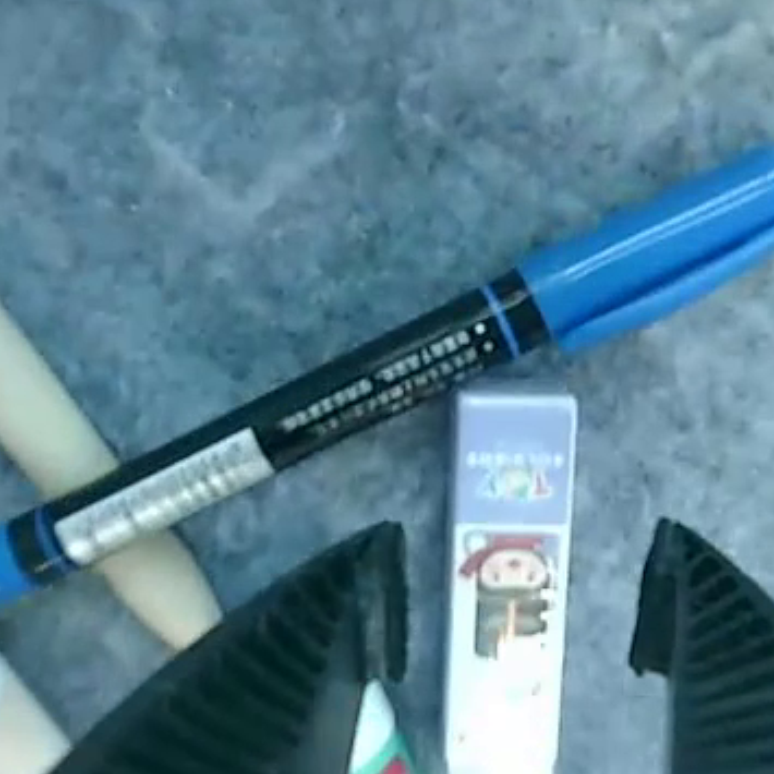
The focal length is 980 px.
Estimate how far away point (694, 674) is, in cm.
9.8
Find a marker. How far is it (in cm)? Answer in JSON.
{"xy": [391, 389], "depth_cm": 13.3}
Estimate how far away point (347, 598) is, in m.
0.112
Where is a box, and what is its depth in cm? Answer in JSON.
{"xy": [509, 659], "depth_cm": 13.7}
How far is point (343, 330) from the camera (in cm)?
14.6
